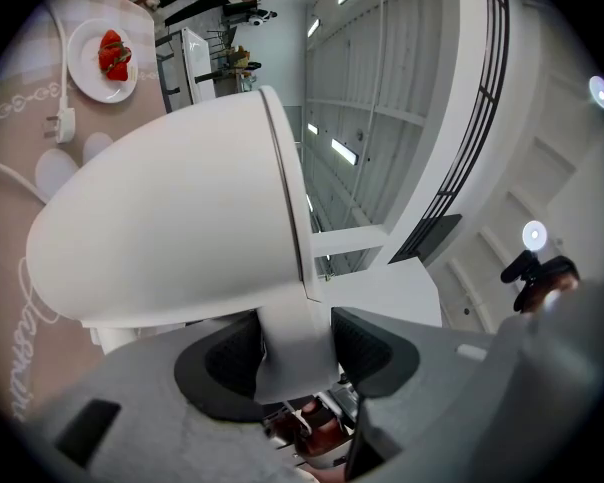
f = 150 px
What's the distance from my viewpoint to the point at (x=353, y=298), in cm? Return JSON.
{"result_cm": 244.1}
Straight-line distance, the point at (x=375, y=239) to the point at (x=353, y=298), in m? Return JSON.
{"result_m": 1.112}
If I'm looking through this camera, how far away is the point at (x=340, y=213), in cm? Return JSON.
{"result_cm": 403.8}
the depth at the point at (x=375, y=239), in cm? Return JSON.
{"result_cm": 198.7}
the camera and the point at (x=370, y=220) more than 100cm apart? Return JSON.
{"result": true}
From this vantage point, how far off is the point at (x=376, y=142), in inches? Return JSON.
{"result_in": 82.8}
